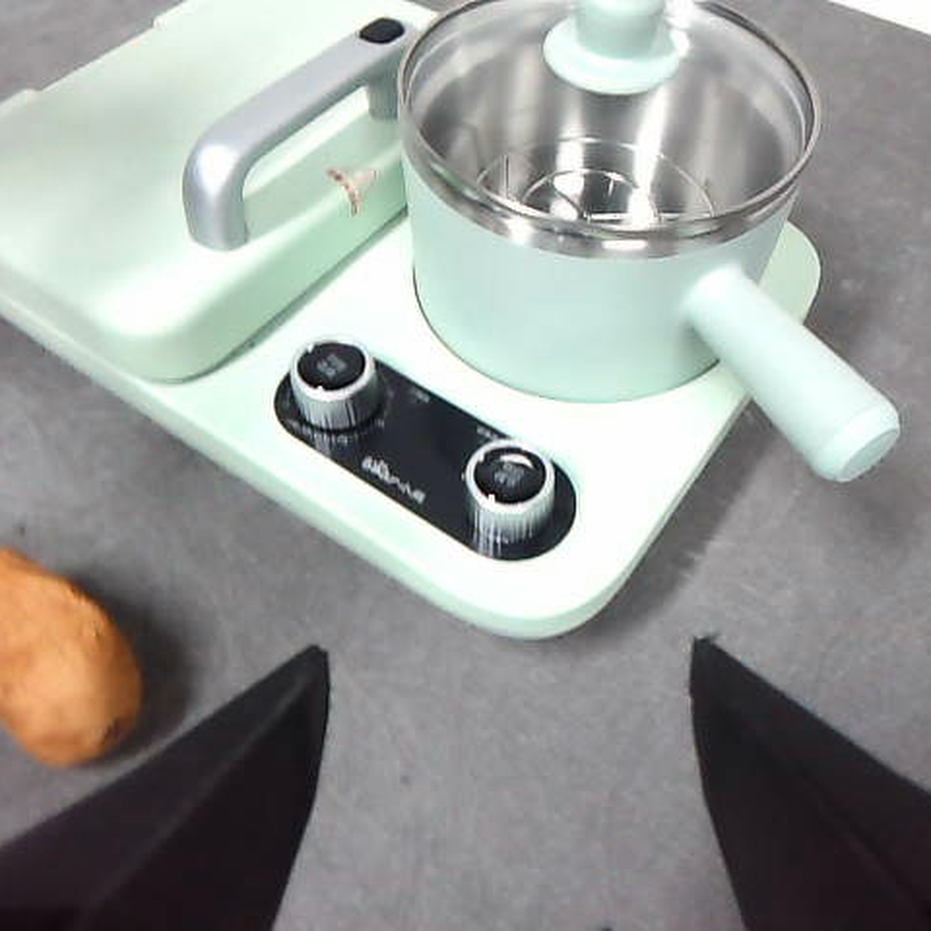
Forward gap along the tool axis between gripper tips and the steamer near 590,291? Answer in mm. 205 millimetres
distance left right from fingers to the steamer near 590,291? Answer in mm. right 29 millimetres
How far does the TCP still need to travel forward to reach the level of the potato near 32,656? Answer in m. 0.155 metres
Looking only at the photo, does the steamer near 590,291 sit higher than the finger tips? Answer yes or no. yes
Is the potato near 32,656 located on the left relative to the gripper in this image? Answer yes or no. yes
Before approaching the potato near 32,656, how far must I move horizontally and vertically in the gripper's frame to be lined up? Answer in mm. left 165 millimetres, then down 100 millimetres
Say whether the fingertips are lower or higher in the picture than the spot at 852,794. higher
